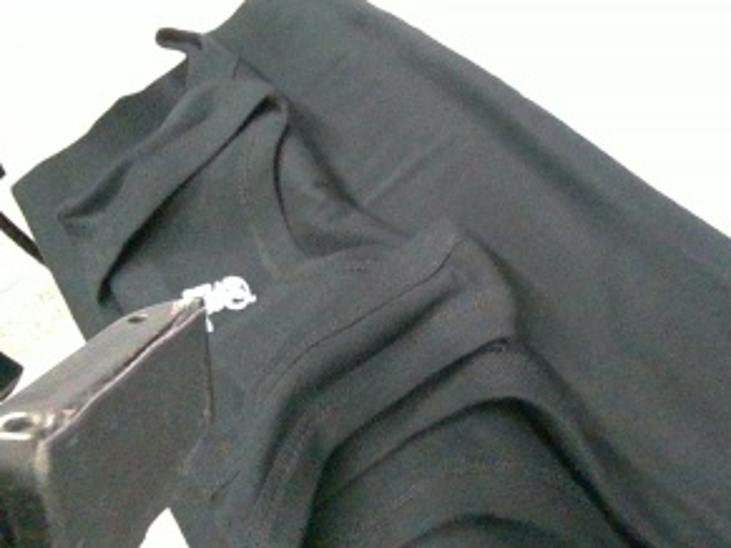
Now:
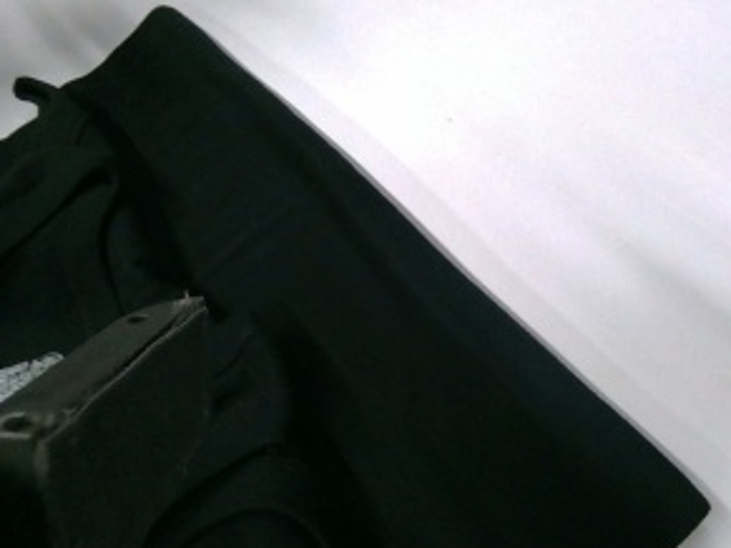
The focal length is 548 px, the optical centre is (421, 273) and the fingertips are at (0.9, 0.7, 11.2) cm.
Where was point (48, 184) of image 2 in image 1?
[221, 114]
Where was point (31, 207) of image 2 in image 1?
[209, 133]
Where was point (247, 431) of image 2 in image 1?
[471, 327]
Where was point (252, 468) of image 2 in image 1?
[475, 366]
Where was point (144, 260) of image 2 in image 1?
[322, 182]
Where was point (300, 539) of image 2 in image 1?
[533, 431]
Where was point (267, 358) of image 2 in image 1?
[479, 259]
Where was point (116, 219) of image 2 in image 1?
[287, 146]
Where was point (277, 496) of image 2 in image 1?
[514, 386]
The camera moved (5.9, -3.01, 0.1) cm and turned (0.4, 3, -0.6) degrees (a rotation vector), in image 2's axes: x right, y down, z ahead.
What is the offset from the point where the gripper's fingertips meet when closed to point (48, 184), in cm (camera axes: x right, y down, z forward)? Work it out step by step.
Same point in image 1: (221, 114)
Lens distortion: small
Corrected for the turn = (221, 114) rotated by (-0.4, -3, 0.6) degrees = (190, 113)
Parallax in x = 190 - 48 = 142 px
Pixels from centre = 190 - 421 = -231 px
Depth = (focal length * move right - pixels from centre * move ahead) / parallax = (548 * 5.9 - (-231) * 0.1) / 142 = (3233.2 - (-23.1)) / 142 = 3256.3 / 142 = 22.9 cm
Right of the camera = (x - centre x) * depth / focal length = (48 - 421) * 22.9 / 548 = -15.6 cm
Down from the camera = (y - centre y) * depth / focal length = (184 - 273) * 22.9 / 548 = -3.7 cm
From the fingertips = (right, down, depth) - fingertips = (-15.6, -3.7, 22.9) - (0.9, 0.7, 11.2) = (-16.5, -4.4, 11.7) cm
Would the fingertips close on that exact spot? no
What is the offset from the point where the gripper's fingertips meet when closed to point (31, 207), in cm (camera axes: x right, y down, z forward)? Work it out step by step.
Same point in image 1: (209, 133)
Lens distortion: small
Corrected for the turn = (209, 133) rotated by (-0.4, -3, 0.6) degrees = (177, 132)
Parallax in x = 177 - 31 = 146 px
Pixels from centre = 177 - 421 = -244 px
Depth = (focal length * move right - pixels from centre * move ahead) / parallax = (548 * 5.9 - (-244) * 0.1) / 146 = (3233.2 - (-24.4)) / 146 = 3257.6 / 146 = 22.3 cm
Right of the camera = (x - centre x) * depth / focal length = (31 - 421) * 22.3 / 548 = -15.9 cm
Down from the camera = (y - centre y) * depth / focal length = (207 - 273) * 22.3 / 548 = -2.7 cm
From the fingertips = (right, down, depth) - fingertips = (-15.9, -2.7, 22.3) - (0.9, 0.7, 11.2) = (-16.8, -3.4, 11.1) cm
Would the fingertips close on that exact spot? no
